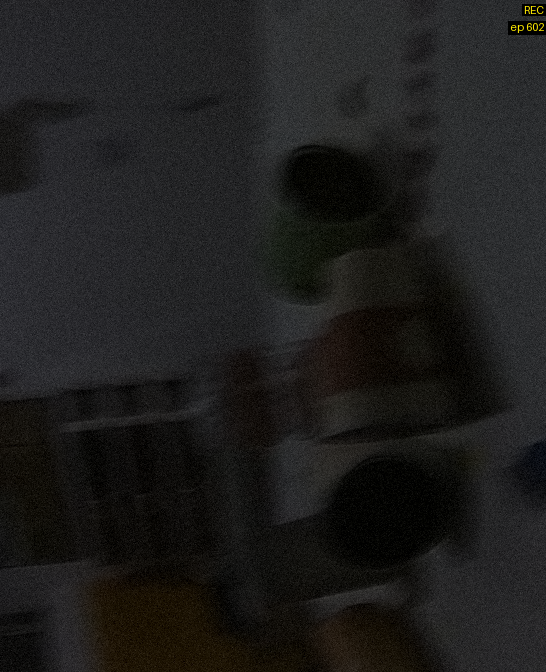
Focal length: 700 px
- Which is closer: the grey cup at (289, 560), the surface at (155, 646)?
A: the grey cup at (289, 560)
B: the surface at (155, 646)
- A
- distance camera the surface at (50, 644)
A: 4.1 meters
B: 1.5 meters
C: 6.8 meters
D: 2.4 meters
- B
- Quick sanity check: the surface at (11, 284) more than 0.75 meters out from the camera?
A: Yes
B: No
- A
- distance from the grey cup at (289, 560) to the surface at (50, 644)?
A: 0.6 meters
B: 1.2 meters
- B
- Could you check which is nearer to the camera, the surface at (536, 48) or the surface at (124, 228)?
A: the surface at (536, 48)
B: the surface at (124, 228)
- A
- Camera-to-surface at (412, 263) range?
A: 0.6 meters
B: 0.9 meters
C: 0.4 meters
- C
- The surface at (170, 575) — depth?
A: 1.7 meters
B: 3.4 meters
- A
